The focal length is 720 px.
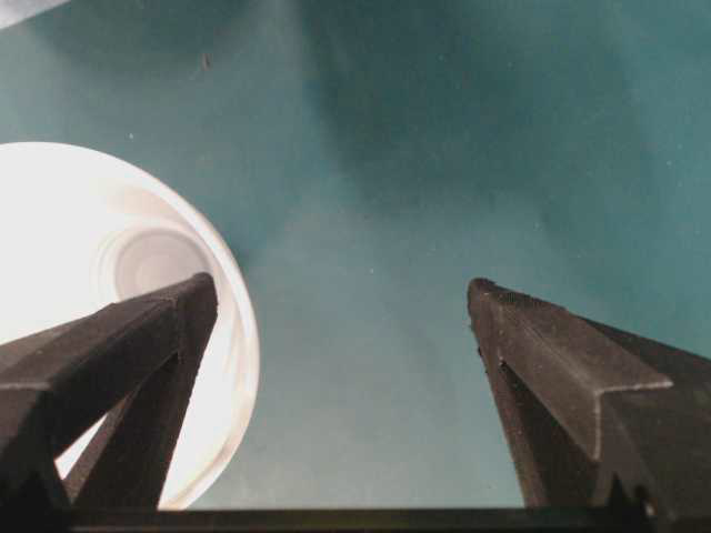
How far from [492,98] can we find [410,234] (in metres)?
0.04

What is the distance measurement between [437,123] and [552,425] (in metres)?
0.11

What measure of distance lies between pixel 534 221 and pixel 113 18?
132 millimetres

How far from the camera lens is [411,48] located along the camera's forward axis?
201 mm

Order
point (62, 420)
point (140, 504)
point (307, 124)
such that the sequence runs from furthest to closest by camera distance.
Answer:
point (307, 124)
point (140, 504)
point (62, 420)

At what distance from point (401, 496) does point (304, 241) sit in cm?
8.5

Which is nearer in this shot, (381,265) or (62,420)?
(62,420)

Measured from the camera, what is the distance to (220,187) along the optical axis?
208 millimetres

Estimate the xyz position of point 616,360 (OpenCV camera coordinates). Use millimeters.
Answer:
(37, 12, 100)

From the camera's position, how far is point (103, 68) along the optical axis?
0.663 ft

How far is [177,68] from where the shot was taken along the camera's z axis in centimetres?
20.2

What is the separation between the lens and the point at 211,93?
203 mm

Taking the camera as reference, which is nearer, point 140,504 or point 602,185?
point 140,504

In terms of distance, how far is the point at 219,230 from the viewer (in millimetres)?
210

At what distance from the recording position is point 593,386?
9.3 cm

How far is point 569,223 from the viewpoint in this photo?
209 mm

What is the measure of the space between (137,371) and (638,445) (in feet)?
0.24

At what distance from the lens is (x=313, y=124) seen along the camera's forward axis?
0.20 metres

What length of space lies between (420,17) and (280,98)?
0.04 m

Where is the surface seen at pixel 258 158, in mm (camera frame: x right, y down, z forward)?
(-27, -34, 207)

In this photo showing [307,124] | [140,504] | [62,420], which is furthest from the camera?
[307,124]

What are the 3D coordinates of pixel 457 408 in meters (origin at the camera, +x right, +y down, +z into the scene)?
(0.032, 0.040, 0.220)

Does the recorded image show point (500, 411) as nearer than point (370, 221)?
Yes
